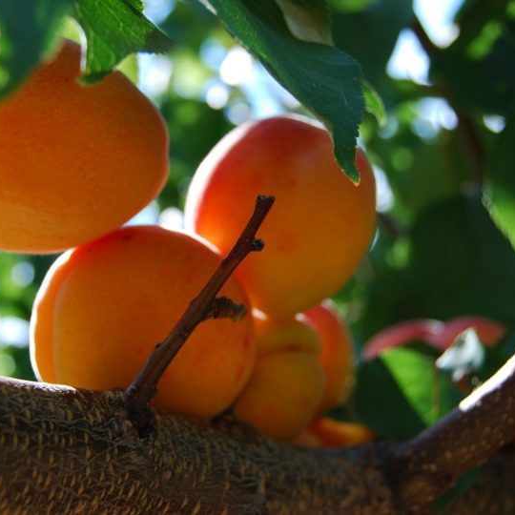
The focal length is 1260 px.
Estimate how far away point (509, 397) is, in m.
0.262
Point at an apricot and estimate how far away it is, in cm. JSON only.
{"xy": [33, 153], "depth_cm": 24.2}
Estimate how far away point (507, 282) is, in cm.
41.6
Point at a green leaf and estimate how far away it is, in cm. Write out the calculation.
Location: (422, 383)
Edge pixels: (391, 349), (447, 411)
Apparent size = sqrt((447 - 391)^2 + (411 - 349)^2) = 84 px
Real size: about 2.0 cm
Distance = focal length * real size / apparent size = 1260 * 2.0 / 84 = 30.0 cm
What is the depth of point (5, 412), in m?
0.213
